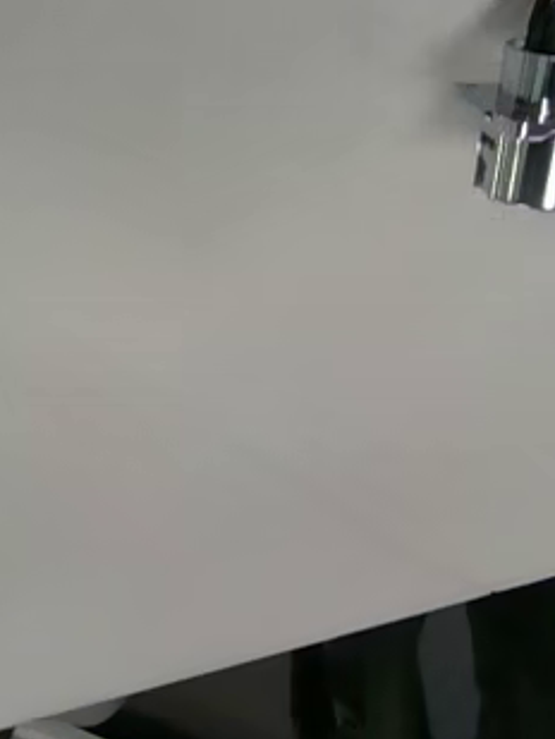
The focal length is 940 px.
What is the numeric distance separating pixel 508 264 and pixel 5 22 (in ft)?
0.442

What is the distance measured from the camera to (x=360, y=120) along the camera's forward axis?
0.220 m

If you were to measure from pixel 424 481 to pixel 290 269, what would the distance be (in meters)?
0.101

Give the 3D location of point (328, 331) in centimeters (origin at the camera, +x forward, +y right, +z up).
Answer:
(27.4, 1.5, 1.1)

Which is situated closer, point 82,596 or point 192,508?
point 192,508

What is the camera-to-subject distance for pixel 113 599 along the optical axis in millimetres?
439

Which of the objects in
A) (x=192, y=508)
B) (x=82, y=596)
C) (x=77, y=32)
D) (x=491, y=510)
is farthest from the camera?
(x=82, y=596)

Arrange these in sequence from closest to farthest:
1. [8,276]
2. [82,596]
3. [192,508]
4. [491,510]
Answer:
[8,276] → [491,510] → [192,508] → [82,596]

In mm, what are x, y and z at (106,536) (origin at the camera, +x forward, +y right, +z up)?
(395, -72, -71)

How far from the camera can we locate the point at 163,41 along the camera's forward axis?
0.215 m

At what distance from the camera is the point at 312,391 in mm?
296

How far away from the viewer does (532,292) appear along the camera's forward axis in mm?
247

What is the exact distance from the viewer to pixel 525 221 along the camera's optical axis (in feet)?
0.757

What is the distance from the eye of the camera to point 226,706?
7.968 feet

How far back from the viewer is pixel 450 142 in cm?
21.8

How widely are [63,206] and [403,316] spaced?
0.098 m

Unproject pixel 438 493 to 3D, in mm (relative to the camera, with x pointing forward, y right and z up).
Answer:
(324, 56, -43)

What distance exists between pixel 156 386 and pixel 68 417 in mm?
43

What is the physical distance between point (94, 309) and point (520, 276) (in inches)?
4.99

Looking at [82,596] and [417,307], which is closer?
[417,307]

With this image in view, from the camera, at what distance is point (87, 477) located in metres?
0.361

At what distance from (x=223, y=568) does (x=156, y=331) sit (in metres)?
0.142
